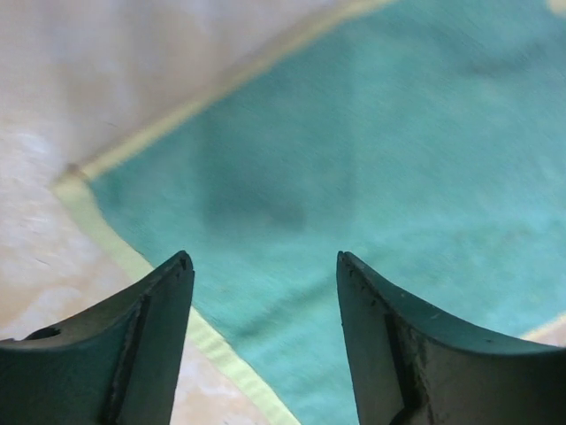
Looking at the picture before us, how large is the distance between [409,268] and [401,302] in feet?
0.409

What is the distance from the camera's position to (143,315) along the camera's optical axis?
86 mm

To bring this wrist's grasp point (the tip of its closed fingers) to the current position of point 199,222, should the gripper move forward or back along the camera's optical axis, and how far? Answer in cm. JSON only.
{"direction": "forward", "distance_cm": 2.9}

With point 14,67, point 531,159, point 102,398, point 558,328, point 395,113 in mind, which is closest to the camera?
point 102,398

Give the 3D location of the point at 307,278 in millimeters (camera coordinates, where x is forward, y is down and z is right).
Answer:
(203, 35, 12)

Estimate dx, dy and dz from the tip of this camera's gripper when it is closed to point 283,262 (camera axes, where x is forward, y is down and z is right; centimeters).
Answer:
(4.7, 0.6, 0.7)

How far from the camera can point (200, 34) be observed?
146mm

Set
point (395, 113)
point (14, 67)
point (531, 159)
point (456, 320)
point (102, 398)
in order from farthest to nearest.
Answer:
point (531, 159) → point (395, 113) → point (14, 67) → point (456, 320) → point (102, 398)

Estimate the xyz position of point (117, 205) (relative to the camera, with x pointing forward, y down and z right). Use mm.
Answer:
(166, -3, -74)

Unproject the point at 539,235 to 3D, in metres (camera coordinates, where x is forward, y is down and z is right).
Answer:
(0.225, 0.013, 0.147)

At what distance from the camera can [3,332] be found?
18.0cm

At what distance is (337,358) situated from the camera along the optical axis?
23.3cm

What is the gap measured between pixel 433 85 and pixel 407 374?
0.138 meters

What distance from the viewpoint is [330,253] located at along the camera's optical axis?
200 mm

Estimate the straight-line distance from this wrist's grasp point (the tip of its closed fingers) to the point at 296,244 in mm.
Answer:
47

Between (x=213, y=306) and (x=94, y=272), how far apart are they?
0.061 m

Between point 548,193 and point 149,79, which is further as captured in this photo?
point 548,193

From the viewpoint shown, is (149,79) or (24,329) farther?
(24,329)

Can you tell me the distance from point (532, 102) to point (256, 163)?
0.137m

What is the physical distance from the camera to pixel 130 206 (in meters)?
0.167

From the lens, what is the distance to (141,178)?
16.4cm

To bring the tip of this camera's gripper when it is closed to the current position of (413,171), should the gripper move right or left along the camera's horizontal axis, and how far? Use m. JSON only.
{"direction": "right", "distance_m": 0.071}

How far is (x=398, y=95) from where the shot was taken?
6.79 inches

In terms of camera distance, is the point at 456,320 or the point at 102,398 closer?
the point at 102,398

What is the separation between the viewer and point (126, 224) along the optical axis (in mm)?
170

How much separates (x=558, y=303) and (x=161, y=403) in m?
0.259

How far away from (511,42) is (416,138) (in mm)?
57
